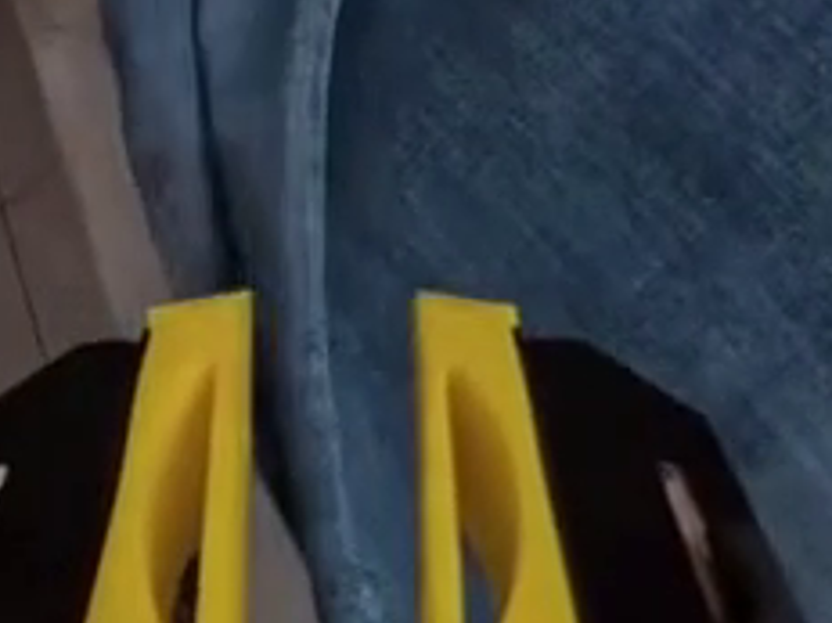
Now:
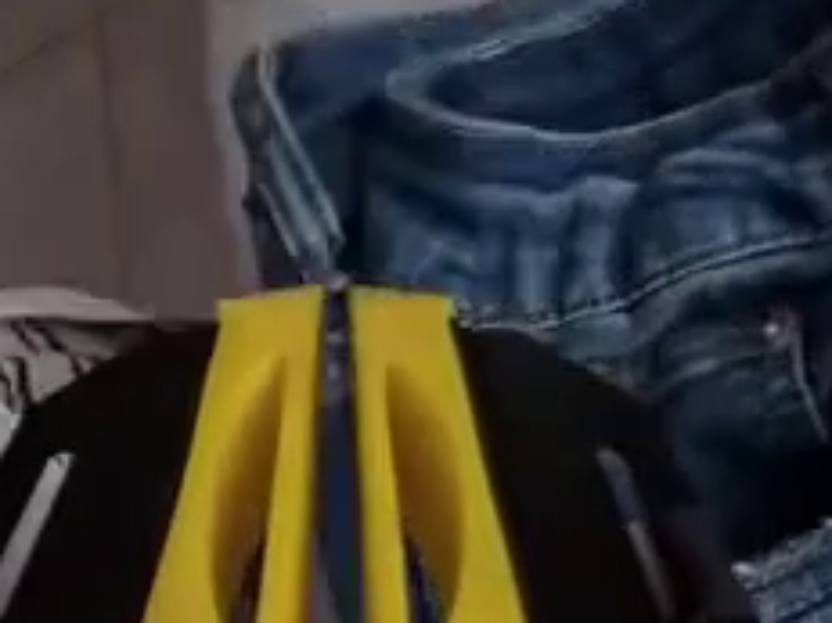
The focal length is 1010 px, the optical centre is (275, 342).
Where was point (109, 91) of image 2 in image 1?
[32, 287]
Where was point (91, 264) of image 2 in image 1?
hidden
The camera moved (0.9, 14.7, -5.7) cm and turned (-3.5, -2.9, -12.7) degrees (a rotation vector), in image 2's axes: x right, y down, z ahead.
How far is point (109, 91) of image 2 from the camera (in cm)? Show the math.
In image 1: (32, 287)
Lens distortion: small
With the camera's turn undone = (32, 287) rotated by (3.5, 2.9, 12.7) degrees = (108, 180)
Shift in y = 180 - 91 = 89 px
Pixels from centre = 180 - 342 = -162 px
Depth = (focal length * move down - pixels from centre * move ahead) / shift = (1010 * 14.7 - (-162) * (-5.7)) / 89 = (14847 - 923.4) / 89 = 13923.6 / 89 = 156.4 cm
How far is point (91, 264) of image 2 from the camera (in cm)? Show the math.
In image 1: hidden, so can't triangulate
Depth: about 144.6 cm
